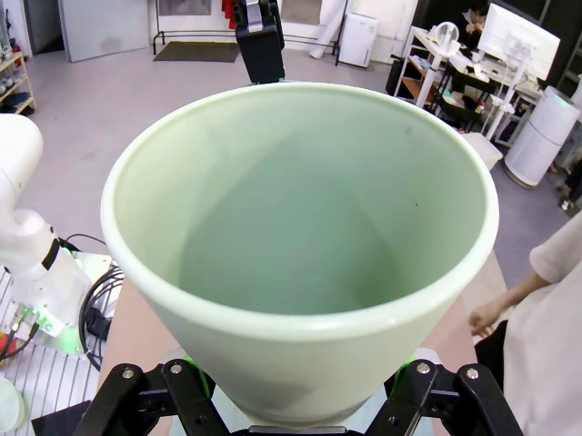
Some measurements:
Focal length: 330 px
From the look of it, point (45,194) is 1.68 meters from the camera.
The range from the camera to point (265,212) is 0.13 meters.
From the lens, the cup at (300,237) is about 0.14 meters away.
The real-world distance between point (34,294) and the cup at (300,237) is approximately 0.57 meters.
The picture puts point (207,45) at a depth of 3.27 meters.
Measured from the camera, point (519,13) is 2.53 meters away.
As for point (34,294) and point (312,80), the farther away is point (312,80).
